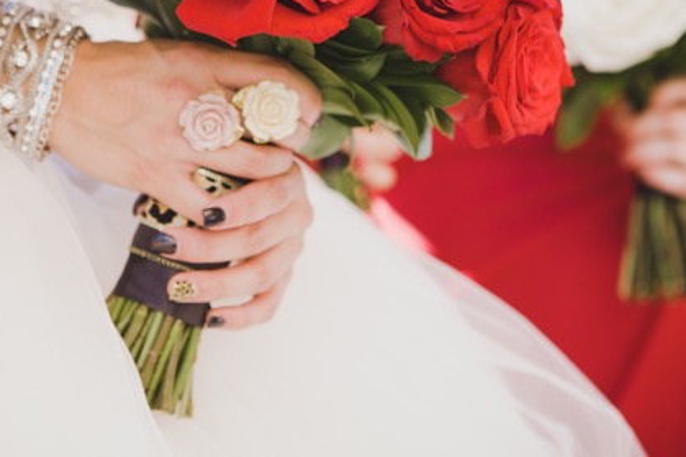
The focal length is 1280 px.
How wide is the bouquet stem bundle @ (157, 313) from the gripper's point of view in m? No need to be exact. Number only.
0.04
Please estimate how far the silver beaded bracelet @ (18, 76) lies from the bouquet stem bundle @ (157, 313). Report lengths in m. No need to be exact. Number only.
0.12
What's the distance to the bouquet stem bundle @ (157, 313) from the camera position in m? No need to be exact. Number only.
0.56
